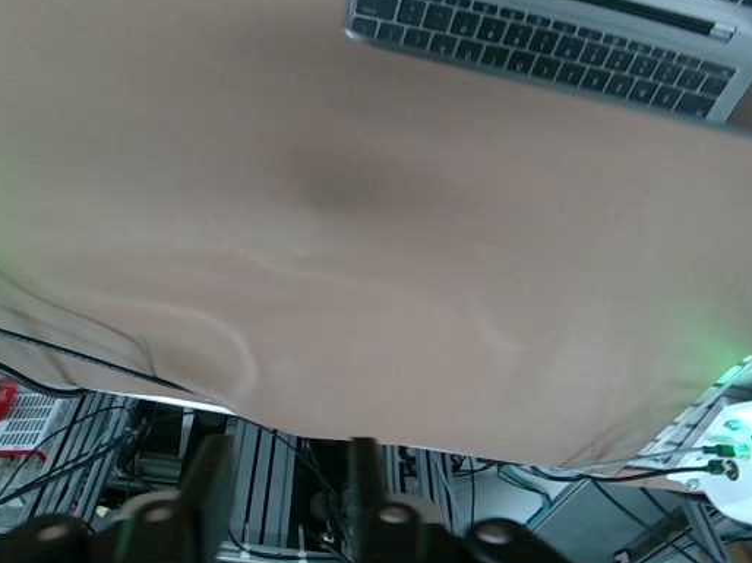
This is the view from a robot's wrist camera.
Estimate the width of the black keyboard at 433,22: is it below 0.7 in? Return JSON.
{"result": false}
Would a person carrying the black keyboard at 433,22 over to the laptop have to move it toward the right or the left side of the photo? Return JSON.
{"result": "right"}
